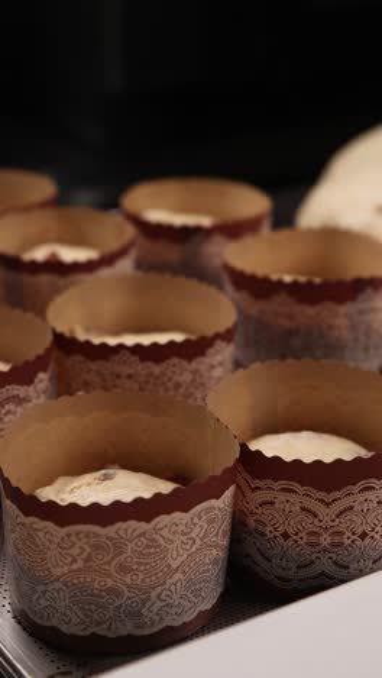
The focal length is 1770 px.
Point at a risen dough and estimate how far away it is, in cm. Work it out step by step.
Pixel: (103, 487)
Edge pixels: (35, 491), (174, 483)
Span in the image = sqrt((174 - 35)^2 + (491 - 483)^2) = 139 px
True span ≈ 6.6 cm
Distance from the camera = focal length * true span / span in the image = 1770 * 6.6 / 139 = 84.0 cm
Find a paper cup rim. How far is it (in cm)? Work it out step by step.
Pixel: (141, 348)
Edge pixels: (51, 325), (236, 319)
Span in the image = sqrt((236 - 51)^2 + (325 - 319)^2) = 185 px
True span ≈ 9.6 cm
Distance from the camera = focal length * true span / span in the image = 1770 * 9.6 / 185 = 91.8 cm
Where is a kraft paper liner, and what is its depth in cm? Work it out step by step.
Pixel: (143, 316)
Edge pixels: (55, 333), (233, 336)
Span in the image = sqrt((233 - 55)^2 + (336 - 333)^2) = 178 px
True span ≈ 9.7 cm
Distance from the camera = focal length * true span / span in the image = 1770 * 9.7 / 178 = 96.5 cm
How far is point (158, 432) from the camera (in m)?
0.85
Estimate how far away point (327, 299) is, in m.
0.98
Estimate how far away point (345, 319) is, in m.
0.99
